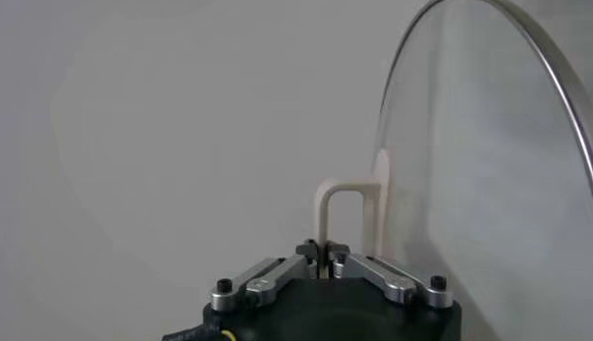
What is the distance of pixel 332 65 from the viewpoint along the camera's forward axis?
499 millimetres

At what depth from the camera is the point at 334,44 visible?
49.2 cm

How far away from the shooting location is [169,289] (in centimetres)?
60.1

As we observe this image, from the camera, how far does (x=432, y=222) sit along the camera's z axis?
0.530 metres

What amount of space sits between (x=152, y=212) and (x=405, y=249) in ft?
1.464

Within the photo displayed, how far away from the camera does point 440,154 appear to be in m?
0.485

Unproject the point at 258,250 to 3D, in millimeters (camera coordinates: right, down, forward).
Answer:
(-67, 142, 578)

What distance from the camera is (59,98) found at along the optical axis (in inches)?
20.51

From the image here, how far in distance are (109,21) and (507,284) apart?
0.636 meters

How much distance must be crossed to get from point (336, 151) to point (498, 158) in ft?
0.796

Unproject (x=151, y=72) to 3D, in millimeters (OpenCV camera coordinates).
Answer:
(-225, -153, 507)

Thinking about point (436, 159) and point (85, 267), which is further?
point (85, 267)

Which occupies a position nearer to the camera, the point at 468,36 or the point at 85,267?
the point at 468,36

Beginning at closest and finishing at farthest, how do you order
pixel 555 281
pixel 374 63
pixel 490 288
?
pixel 555 281 < pixel 490 288 < pixel 374 63

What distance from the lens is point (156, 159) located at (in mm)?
541

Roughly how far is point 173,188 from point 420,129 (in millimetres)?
423

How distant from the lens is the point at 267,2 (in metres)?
0.479

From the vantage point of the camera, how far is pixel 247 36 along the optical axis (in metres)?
0.491

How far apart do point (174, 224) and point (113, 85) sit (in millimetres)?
247

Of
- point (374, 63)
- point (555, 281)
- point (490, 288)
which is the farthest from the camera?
point (374, 63)

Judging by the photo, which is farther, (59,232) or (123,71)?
(59,232)

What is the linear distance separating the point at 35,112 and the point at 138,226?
244 millimetres

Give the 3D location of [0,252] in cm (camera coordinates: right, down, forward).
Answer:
(-53.6, 14.7, 58.8)
